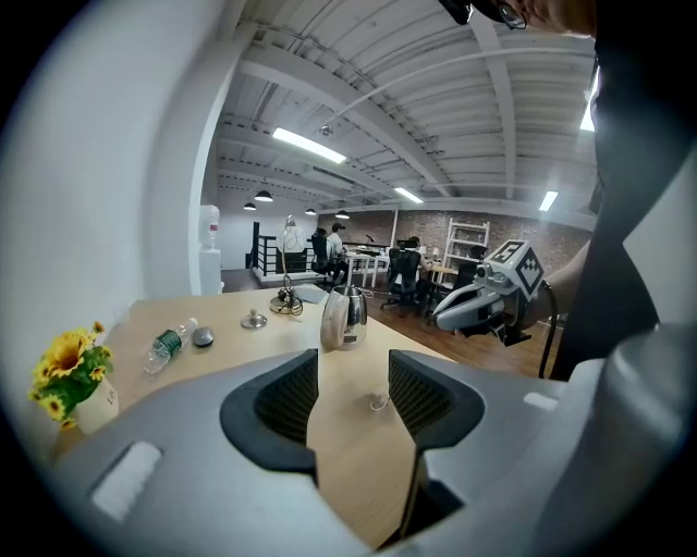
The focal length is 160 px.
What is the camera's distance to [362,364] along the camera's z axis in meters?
0.425

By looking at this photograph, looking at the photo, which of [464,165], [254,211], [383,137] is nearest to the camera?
[383,137]

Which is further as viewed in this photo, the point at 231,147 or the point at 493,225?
the point at 493,225

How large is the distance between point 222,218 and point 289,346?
5741 mm

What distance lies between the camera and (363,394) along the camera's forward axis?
32.7cm

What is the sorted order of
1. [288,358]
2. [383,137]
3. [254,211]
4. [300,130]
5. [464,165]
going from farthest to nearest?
[254,211] → [464,165] → [300,130] → [383,137] → [288,358]

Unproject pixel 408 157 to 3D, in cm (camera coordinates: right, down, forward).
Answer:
(99.6, -202.5, 237.2)

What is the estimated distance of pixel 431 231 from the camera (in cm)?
453.1

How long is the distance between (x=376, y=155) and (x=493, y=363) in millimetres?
4125

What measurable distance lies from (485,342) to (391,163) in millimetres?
3942

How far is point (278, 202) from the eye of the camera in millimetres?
5052

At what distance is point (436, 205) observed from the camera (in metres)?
4.353

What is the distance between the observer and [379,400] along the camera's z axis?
0.311m

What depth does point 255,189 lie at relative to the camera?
453.8 centimetres

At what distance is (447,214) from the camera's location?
4.238 metres

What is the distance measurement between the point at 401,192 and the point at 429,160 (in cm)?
111.5

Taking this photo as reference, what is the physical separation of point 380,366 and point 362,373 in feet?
0.211

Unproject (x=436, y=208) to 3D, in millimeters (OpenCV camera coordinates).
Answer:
(2539, -1996, 4371)

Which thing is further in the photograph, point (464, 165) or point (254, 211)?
point (254, 211)

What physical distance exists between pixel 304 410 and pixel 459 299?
281 mm

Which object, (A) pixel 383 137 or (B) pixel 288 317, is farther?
(A) pixel 383 137

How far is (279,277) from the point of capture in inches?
135.97

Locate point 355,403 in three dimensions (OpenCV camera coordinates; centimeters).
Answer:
(1.1, 27.6, 30.2)
